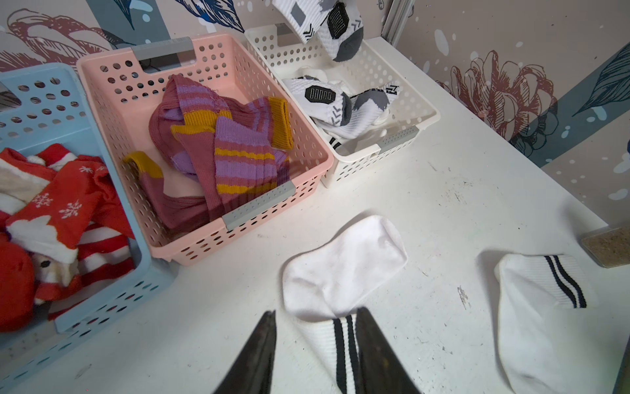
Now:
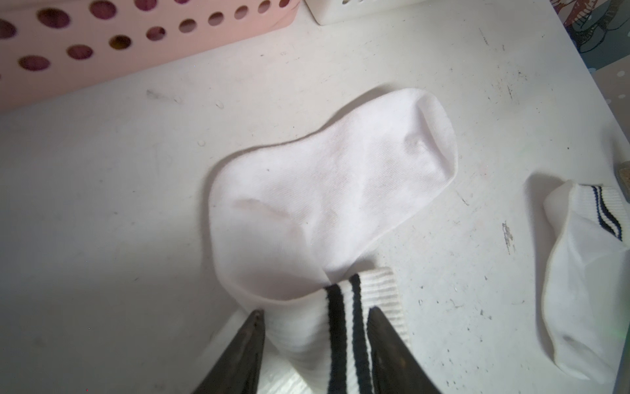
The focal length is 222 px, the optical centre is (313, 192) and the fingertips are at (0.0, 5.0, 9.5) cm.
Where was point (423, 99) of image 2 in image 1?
[382, 220]
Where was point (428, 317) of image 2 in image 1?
[401, 347]
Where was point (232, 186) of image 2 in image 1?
[291, 272]
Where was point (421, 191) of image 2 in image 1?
[388, 269]
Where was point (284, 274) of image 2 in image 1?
[315, 314]
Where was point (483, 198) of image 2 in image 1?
[439, 270]
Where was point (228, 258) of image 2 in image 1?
[291, 305]
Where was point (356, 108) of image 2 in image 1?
[347, 228]
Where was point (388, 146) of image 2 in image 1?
[367, 245]
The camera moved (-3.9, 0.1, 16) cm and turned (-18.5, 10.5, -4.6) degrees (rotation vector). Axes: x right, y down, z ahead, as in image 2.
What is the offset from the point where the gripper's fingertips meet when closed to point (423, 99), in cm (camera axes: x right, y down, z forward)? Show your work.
Same point in image 1: (382, 220)
Lens distortion: small
With the camera's turn undone = (382, 220) rotated by (18.5, -10.5, 4.6) degrees = (340, 152)
Shift in x = 340 - 423 = -83 px
Pixels from centre = 340 - 313 = 27 px
Depth = (focal length * move right - pixels from centre * move ahead) / shift = (222 * (-3.9) - 27 * 16) / (-83) = (-865.8 - 432) / (-83) = -1297.8 / (-83) = 15.6 cm
Right of the camera: about 7.8 cm
Down from the camera: about -6.2 cm
From the fingertips = (right, down, depth) - fingertips = (7.8, -6.2, 15.6) - (0.0, 5.0, 9.5) = (7.8, -11.2, 6.1) cm
Between the fingers? no
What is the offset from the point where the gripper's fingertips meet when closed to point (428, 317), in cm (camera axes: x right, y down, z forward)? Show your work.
Same point in image 1: (401, 347)
Lens distortion: small
With the camera's turn undone = (401, 347) rotated by (18.5, -10.5, 4.6) degrees = (340, 257)
Shift in x = 340 - 428 = -88 px
Pixels from centre = 340 - 313 = 27 px
Depth = (focal length * move right - pixels from centre * move ahead) / shift = (222 * (-3.9) - 27 * 16) / (-88) = (-865.8 - 432) / (-88) = -1297.8 / (-88) = 14.7 cm
Right of the camera: about 7.6 cm
Down from the camera: about 7.7 cm
From the fingertips = (right, down, depth) - fingertips = (7.6, 7.7, 14.7) - (0.0, 5.0, 9.5) = (7.6, 2.7, 5.2) cm
Between the fingers? no
